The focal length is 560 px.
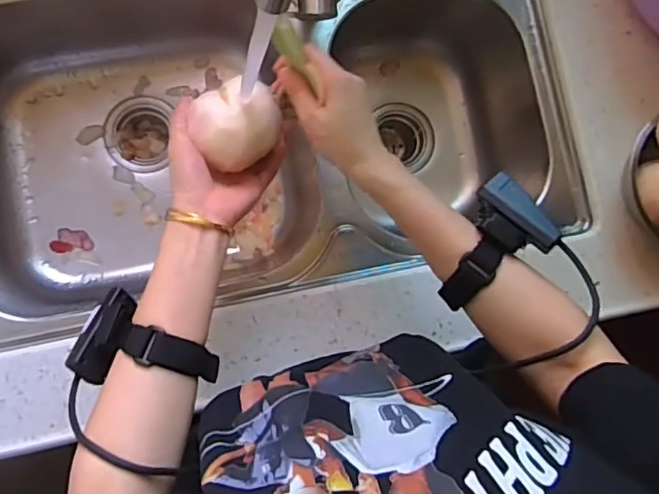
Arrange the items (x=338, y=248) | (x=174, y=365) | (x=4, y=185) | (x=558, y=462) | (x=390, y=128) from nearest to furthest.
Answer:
(x=558, y=462)
(x=174, y=365)
(x=338, y=248)
(x=4, y=185)
(x=390, y=128)

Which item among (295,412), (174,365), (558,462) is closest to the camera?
(558,462)

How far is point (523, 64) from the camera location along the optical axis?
682 millimetres

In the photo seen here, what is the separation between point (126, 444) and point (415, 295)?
1.150ft

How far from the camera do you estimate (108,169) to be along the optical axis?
751mm

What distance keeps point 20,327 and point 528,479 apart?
52.6 cm

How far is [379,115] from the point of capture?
811 millimetres

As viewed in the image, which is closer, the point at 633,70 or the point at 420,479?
the point at 420,479

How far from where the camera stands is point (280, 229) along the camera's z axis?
768mm

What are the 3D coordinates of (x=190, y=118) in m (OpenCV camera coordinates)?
(-0.119, -0.110, 0.461)

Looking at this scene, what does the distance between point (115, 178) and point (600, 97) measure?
630 millimetres

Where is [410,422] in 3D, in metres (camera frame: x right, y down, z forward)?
(0.043, 0.093, 0.314)

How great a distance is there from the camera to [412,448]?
0.300 metres

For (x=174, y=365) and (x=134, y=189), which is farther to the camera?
(x=134, y=189)

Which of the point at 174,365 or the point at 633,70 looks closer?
the point at 174,365

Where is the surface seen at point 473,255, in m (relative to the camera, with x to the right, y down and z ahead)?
(0.111, 0.005, 0.442)

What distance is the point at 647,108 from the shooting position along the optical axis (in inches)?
26.09

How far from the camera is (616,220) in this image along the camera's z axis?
0.660 meters

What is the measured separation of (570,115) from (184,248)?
19.22 inches

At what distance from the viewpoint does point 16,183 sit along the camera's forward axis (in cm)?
70.3

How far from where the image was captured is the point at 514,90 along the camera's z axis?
712 mm

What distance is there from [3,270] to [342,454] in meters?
0.542

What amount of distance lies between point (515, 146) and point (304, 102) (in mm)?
398
